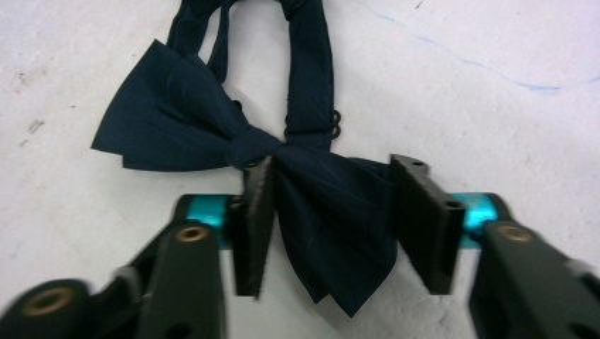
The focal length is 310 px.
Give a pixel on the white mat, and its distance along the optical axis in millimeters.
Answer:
(495, 85), 115 millimeters

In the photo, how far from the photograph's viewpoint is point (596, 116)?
0.348 ft

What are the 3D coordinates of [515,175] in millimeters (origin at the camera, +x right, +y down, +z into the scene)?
(74, 2, 105)

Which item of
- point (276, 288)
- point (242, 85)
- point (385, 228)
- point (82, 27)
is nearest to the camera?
point (385, 228)

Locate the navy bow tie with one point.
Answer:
(255, 141)

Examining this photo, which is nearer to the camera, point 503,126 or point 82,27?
point 503,126

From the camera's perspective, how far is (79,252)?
126mm

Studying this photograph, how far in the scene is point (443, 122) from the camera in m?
0.12

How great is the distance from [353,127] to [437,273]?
6.6 cm

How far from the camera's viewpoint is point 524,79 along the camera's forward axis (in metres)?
0.11

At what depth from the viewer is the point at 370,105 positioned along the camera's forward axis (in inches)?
4.80

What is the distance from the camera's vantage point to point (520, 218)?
0.332 feet

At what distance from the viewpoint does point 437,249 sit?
6.7 cm

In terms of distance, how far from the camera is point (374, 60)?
0.13 meters

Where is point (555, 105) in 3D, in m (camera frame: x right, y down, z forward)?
(0.092, -0.023, 0.109)

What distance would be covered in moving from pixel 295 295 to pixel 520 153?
3.67 inches

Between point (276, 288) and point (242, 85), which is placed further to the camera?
point (242, 85)

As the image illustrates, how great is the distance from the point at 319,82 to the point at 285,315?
0.08 m

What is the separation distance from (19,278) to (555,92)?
0.731 ft
